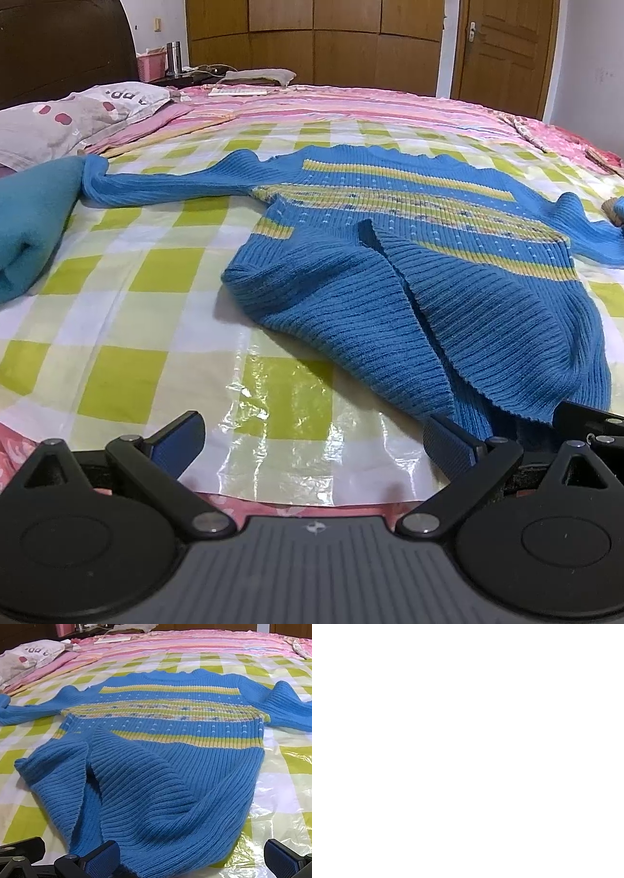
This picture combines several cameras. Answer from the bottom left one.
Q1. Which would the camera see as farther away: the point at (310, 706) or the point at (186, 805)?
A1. the point at (310, 706)

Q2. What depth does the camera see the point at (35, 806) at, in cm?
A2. ~25.8 centimeters

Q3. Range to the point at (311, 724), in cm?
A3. ~30.2 centimeters

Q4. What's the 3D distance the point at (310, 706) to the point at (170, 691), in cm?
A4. ~24.8 centimeters

